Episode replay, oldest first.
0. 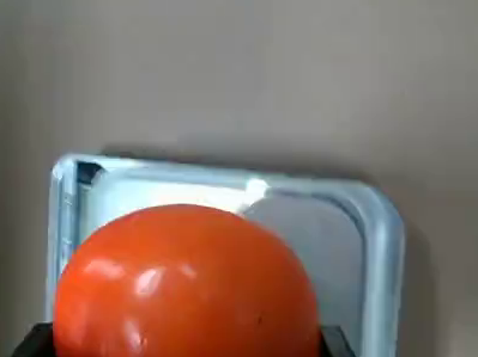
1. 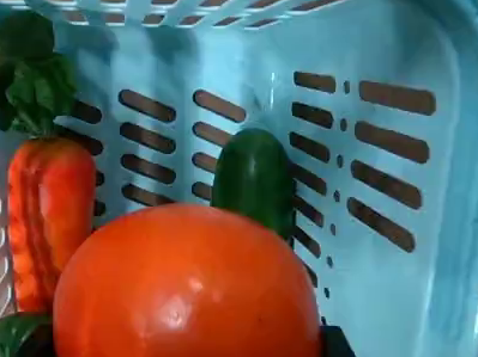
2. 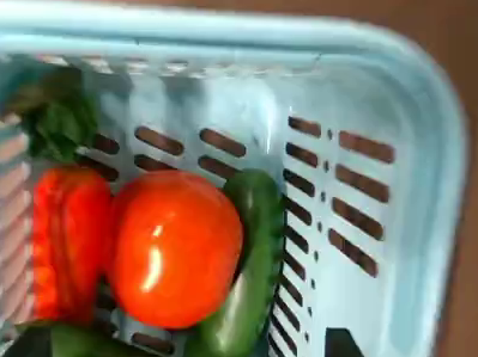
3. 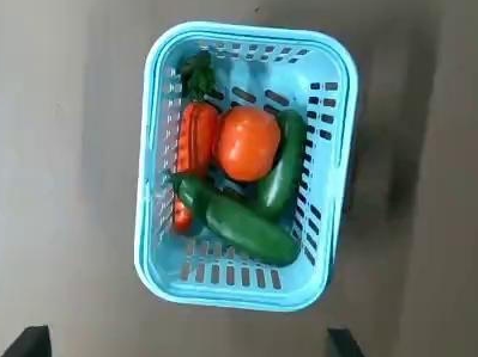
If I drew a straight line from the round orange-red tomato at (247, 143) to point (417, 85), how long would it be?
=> Roughly 23.6 cm.
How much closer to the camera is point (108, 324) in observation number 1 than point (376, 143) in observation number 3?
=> 48.2 cm.
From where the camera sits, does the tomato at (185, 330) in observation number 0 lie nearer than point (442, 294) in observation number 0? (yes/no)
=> Yes.
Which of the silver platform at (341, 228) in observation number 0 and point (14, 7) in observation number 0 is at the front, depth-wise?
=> The silver platform at (341, 228) in observation number 0.
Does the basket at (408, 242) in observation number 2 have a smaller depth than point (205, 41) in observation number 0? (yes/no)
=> Yes.
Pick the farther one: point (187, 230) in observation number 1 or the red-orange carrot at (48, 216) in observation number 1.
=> The red-orange carrot at (48, 216) in observation number 1.
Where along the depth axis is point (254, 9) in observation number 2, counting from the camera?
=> Roughly 29.0 cm.
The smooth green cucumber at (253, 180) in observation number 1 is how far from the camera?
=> Roughly 24.6 cm.
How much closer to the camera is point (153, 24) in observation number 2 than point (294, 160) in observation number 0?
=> 9.2 cm.
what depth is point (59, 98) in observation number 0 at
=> Roughly 30.9 cm.
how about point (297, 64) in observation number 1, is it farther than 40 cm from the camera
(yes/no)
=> No.
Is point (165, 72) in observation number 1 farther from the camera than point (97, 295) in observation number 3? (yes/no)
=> No.
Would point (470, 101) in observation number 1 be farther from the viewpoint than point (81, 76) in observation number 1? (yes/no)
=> No.
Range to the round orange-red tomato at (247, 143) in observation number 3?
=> Roughly 52.1 cm.
